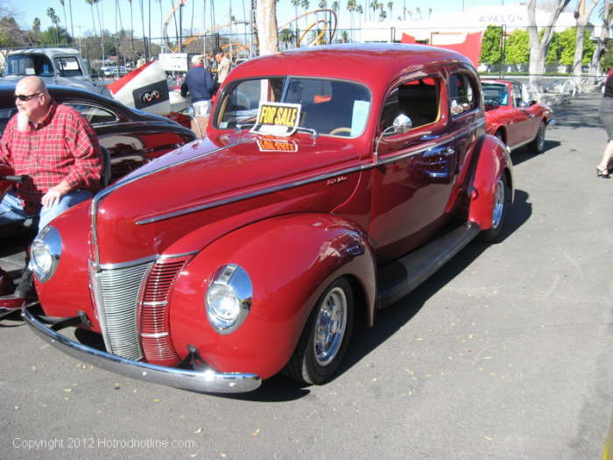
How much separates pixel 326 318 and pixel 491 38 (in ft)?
154

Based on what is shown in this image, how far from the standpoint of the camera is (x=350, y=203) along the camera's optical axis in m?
3.85

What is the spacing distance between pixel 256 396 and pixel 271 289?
0.85m

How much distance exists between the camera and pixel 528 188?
8289 mm

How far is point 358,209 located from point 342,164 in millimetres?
355

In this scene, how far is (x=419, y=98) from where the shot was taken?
5.01m

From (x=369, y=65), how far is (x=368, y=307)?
1.90m

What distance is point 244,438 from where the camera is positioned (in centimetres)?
294

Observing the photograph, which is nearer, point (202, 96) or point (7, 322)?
point (7, 322)

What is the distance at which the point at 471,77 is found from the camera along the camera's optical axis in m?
5.76

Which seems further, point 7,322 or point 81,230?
point 7,322

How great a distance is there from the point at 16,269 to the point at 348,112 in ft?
11.0

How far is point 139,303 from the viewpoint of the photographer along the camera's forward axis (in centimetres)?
299

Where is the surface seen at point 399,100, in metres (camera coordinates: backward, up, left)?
(-4.61, 1.06, -0.76)

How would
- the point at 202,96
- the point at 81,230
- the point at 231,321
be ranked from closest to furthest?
the point at 231,321
the point at 81,230
the point at 202,96

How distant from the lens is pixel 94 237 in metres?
2.96

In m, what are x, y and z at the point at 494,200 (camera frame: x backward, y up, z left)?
(-5.50, 0.29, -1.83)

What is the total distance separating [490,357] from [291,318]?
1601mm

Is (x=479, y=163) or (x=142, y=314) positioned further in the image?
(x=479, y=163)

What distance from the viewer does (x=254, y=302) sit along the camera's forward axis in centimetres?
278

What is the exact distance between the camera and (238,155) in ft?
12.2

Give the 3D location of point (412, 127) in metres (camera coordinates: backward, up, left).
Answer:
(-4.64, 0.84, -0.88)

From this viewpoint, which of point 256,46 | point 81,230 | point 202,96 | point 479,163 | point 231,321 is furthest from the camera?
point 256,46
